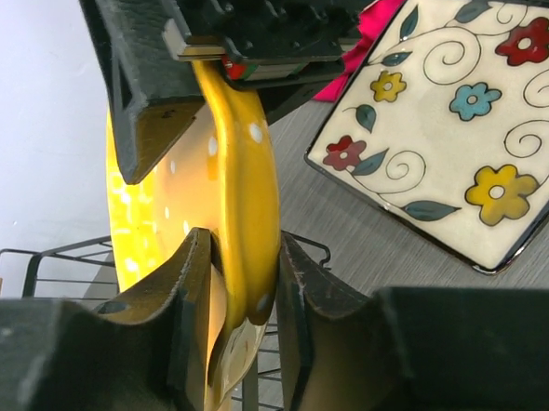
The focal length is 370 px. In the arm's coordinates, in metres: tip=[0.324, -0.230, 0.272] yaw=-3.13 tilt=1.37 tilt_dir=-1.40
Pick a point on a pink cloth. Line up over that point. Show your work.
Pink cloth: pixel (374, 19)
Where the gripper would land: (409, 298)
Gap right in the picture ≈ 0.021 m, after correcting for the viewing angle (in raw pixels, the point is left of the landing spot)
Gap up in the picture ≈ 0.310 m
Picture right, in the arm's axes = (cos(yaw), sin(yaw)) = (cos(-3.13), sin(-3.13)) = (-1.000, -0.012)
Picture up, in the arm's axes = (-sin(yaw), cos(yaw)) = (0.012, -1.000)
Move = gap right × picture right + gap up × picture up = 0.021 × (-1.000, -0.012) + 0.310 × (0.012, -1.000) = (-0.017, -0.310) m
Goal = tip + move = (0.324, -0.230) + (-0.017, -0.310) = (0.307, -0.540) m
Length of the move = √((-0.017)² + (-0.310)²) = 0.310 m
Lined up before the move (within 0.02 m)? 0.310 ≥ 0.02, so no
